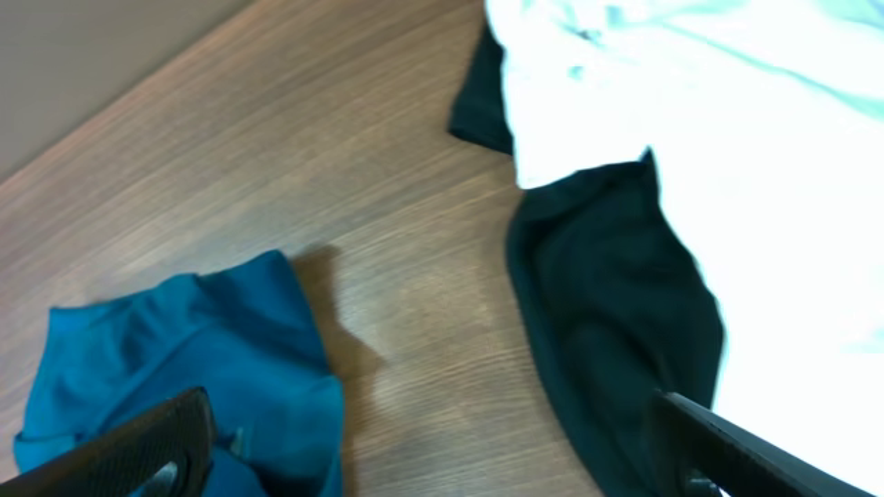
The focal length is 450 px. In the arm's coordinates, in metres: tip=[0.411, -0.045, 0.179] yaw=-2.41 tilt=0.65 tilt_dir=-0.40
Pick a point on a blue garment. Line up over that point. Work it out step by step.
Blue garment: pixel (213, 332)
Going straight down, the gripper lands at: (528, 353)
Gap right in the image: about -0.195 m
Gap up in the image: about 0.009 m
Image right, in the arm's axes = (cos(yaw), sin(yaw)) = (cos(-2.41), sin(-2.41)) = (-0.744, -0.668)
Image up, in the arm's axes = (-sin(yaw), cos(yaw)) = (0.668, -0.744)
Move = gap right * image right + gap up * image up = -0.195 * (-0.744, -0.668) + 0.009 * (0.668, -0.744) = (0.151, 0.124) m
Target = tip + move = (0.411, -0.045) + (0.151, 0.124) = (0.562, 0.079) m
Length of the move = sqrt(0.151^2 + 0.124^2) = 0.195 m
Lined up to begin with (within 0.02 m)? 0.195 >= 0.02, so no
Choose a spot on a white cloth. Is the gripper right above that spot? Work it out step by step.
White cloth: pixel (735, 83)
Going straight down, the gripper lands at: (528, 353)
Gap right in the image: about 0.109 m
Gap up in the image: about 0.138 m
Image right, in the arm's axes = (cos(yaw), sin(yaw)) = (cos(-2.41), sin(-2.41)) = (-0.744, -0.668)
Image up, in the arm's axes = (-sin(yaw), cos(yaw)) = (0.668, -0.744)
Move = gap right * image right + gap up * image up = 0.109 * (-0.744, -0.668) + 0.138 * (0.668, -0.744) = (0.011, -0.175) m
Target = tip + move = (0.411, -0.045) + (0.011, -0.175) = (0.422, -0.220) m
Length of the move = sqrt(0.011^2 + (-0.175)^2) = 0.175 m
Lined up (within 0.02 m)? 0.175 >= 0.02, so no
